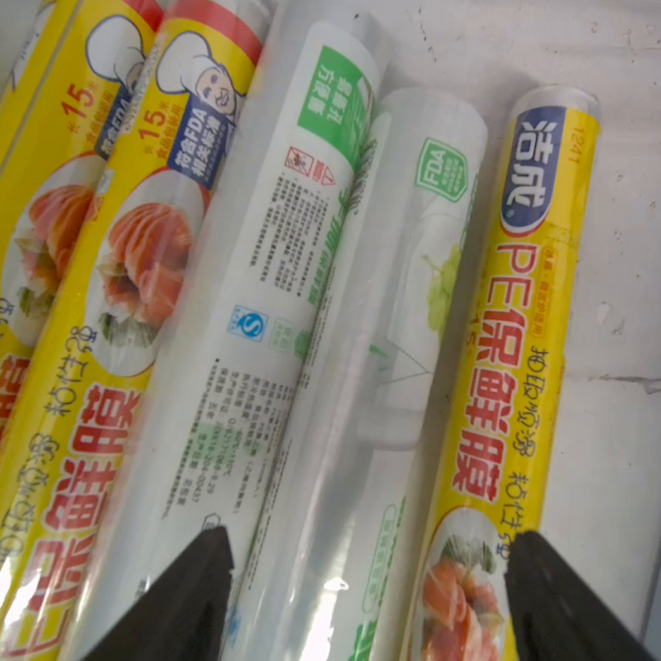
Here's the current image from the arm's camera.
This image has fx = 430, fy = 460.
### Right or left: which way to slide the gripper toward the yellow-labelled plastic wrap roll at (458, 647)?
Pretty sure it's right.

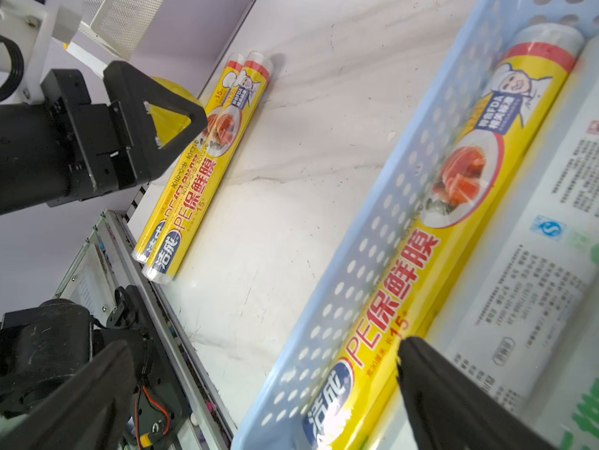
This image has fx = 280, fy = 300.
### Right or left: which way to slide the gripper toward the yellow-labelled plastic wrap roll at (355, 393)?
Pretty sure it's right.

